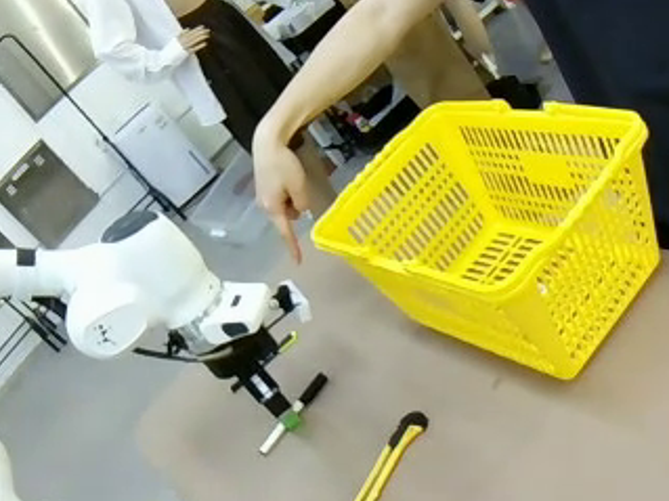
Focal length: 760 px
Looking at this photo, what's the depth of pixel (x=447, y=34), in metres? Maybe 2.33 m.
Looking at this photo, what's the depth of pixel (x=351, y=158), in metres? Maybe 3.41 m.
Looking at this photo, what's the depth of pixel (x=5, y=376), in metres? Maybe 4.35 m.
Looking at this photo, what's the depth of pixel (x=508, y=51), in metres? Maybe 3.47 m.
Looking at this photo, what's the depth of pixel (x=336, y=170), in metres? Maybe 3.41 m.
